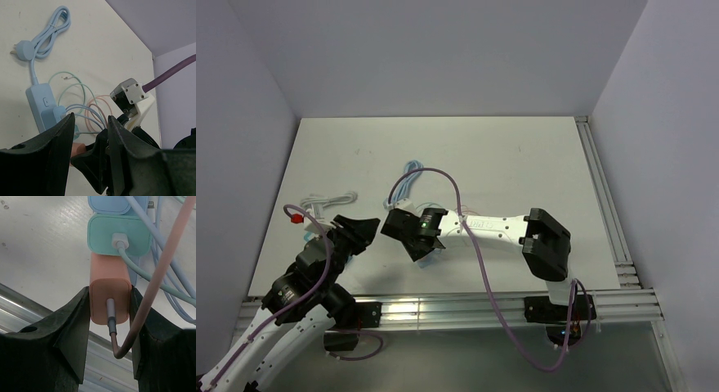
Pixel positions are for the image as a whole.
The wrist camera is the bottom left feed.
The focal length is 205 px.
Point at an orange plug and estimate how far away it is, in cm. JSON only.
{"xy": [109, 294], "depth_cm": 13.0}
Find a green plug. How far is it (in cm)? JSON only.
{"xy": [120, 236], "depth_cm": 12.6}
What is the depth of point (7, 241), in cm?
20.6
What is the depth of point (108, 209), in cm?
12.5
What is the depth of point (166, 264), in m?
0.069
